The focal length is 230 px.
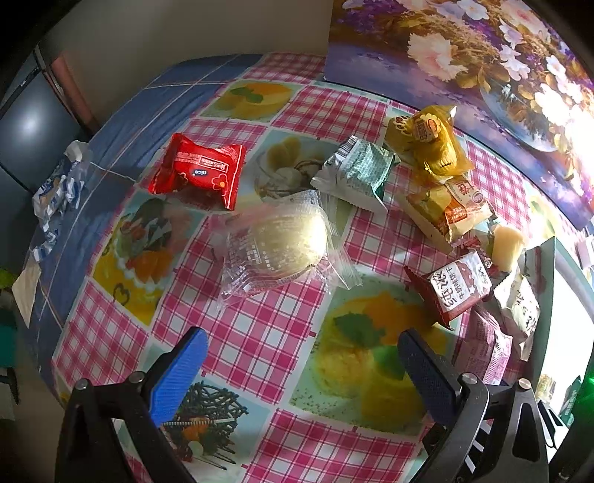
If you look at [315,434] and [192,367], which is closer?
[192,367]

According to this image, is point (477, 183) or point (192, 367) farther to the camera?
point (477, 183)

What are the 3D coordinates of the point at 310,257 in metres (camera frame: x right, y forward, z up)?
(0.006, 0.143, 0.002)

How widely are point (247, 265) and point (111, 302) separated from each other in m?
0.166

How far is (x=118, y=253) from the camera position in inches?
7.30

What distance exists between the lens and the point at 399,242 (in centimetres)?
18.2

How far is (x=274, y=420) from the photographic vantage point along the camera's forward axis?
0.138m

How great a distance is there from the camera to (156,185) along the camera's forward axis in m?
0.167

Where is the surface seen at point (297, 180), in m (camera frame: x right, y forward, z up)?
(-0.003, 0.204, 0.076)

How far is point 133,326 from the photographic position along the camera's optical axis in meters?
0.161

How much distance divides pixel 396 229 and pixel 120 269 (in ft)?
0.883

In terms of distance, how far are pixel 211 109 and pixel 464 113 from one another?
36.5 centimetres

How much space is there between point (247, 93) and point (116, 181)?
0.224 m

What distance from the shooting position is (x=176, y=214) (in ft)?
0.646

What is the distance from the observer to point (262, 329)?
0.162 m

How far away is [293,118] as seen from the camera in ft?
0.772

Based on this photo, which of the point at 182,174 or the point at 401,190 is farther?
the point at 401,190

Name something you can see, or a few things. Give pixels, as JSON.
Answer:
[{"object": "clear bun packet", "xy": [274, 245]}]
